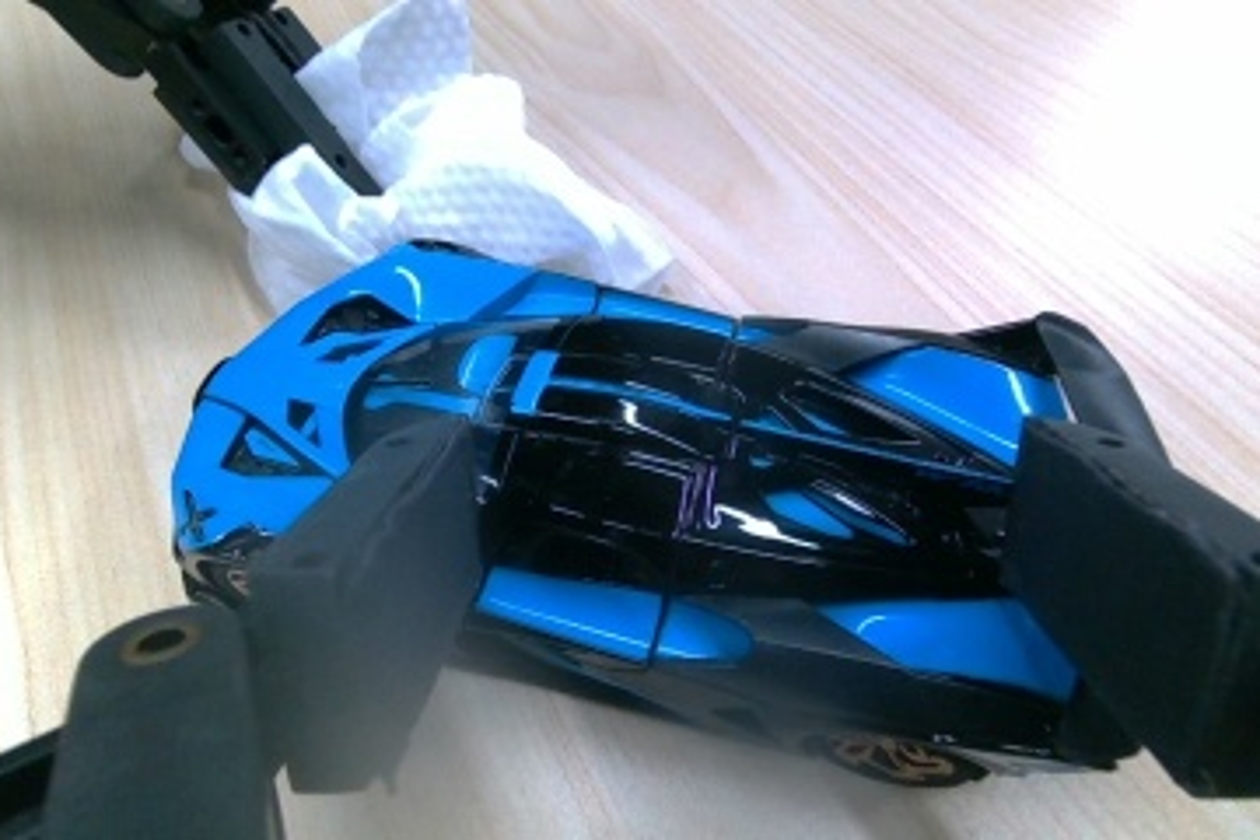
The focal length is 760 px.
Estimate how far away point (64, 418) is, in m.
0.145
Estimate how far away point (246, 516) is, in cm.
9.4
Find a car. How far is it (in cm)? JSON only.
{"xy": [743, 467], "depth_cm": 10.2}
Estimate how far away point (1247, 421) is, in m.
0.151
